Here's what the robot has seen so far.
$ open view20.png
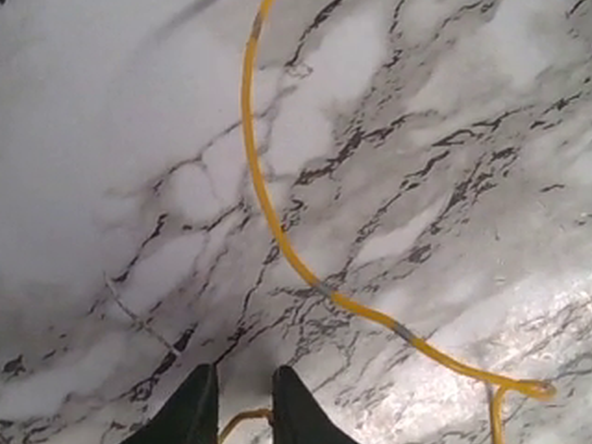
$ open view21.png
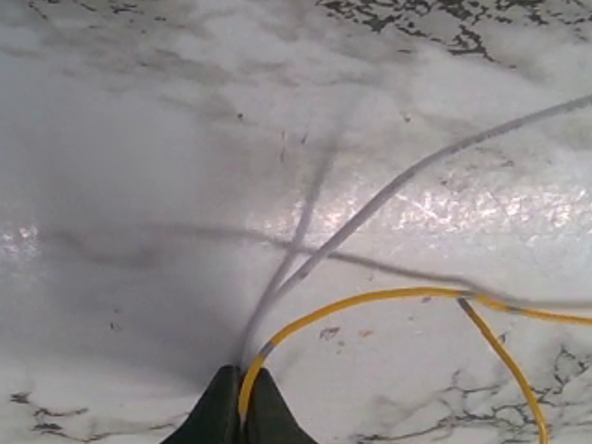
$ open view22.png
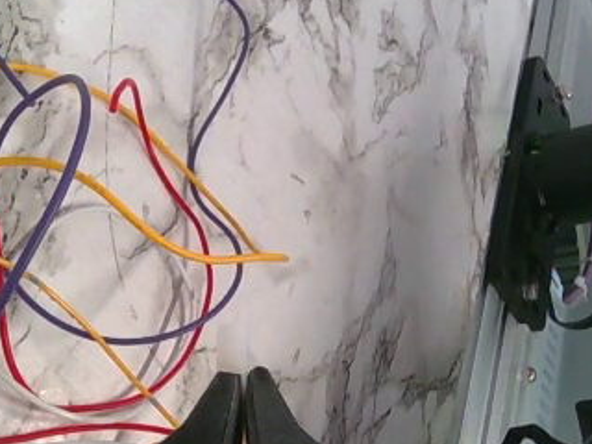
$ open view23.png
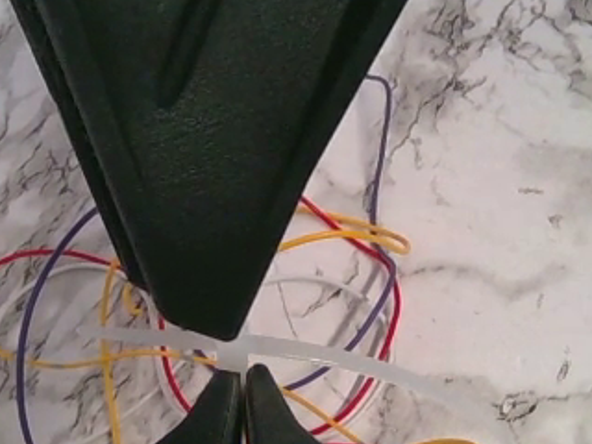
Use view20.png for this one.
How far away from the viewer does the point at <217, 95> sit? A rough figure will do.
14 cm
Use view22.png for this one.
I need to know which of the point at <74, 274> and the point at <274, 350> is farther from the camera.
the point at <274, 350>
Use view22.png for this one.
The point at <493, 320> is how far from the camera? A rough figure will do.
42 cm
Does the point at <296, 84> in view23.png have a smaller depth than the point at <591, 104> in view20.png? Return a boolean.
true
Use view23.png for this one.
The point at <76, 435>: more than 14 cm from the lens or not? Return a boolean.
true
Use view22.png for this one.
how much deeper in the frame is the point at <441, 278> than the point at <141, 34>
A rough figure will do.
14 cm
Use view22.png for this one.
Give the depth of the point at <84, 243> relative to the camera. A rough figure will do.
21 cm
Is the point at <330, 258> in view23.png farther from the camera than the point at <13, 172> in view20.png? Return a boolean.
true
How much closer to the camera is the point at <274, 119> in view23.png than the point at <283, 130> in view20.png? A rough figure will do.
4 cm
